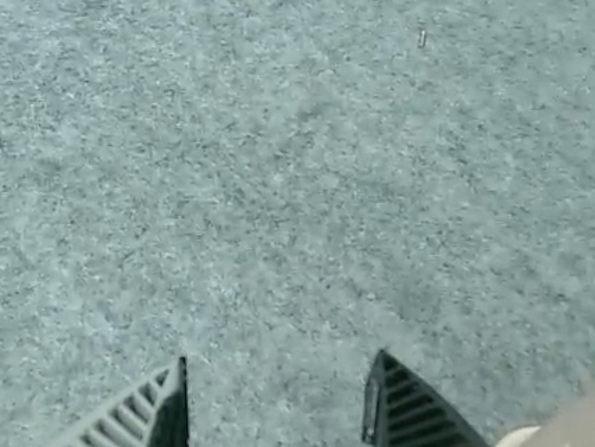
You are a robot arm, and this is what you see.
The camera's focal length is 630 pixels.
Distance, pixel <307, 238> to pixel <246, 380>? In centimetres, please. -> Roughly 5.1cm in a straight line.
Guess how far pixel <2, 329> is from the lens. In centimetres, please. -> That's 16.6cm.
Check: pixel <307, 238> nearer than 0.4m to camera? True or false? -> True
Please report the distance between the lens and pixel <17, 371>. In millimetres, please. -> The camera is 162mm from pixel <17, 371>.
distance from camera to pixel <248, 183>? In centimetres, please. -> Its depth is about 20.8cm.
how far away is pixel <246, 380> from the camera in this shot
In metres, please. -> 0.176m or so.
